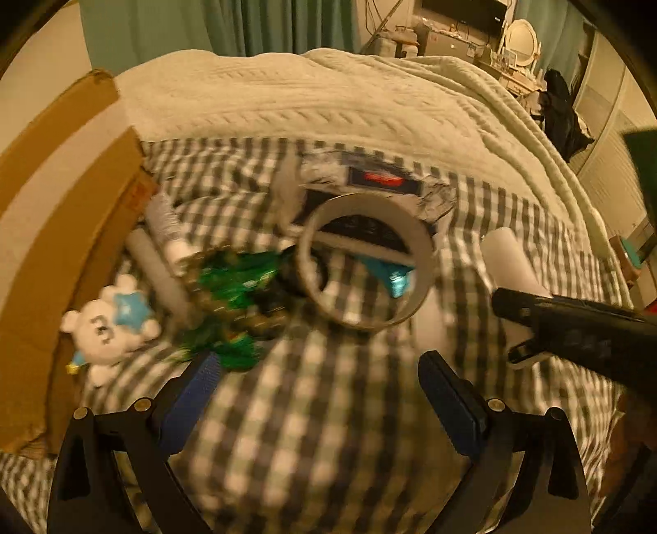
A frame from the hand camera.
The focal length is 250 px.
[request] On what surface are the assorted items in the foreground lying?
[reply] They are lying on a bed covered with a checked fabric.
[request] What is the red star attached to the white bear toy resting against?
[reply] The star on the white bear toy is blue rather than red, and it rests against the bear's body.
[request] What depth would a depth sensor at the camera report for the checked cloth near (312, 411)? (Unit: metres) Leave out the unit.
[reply] 0.108
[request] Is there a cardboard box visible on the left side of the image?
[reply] Yes, there is.
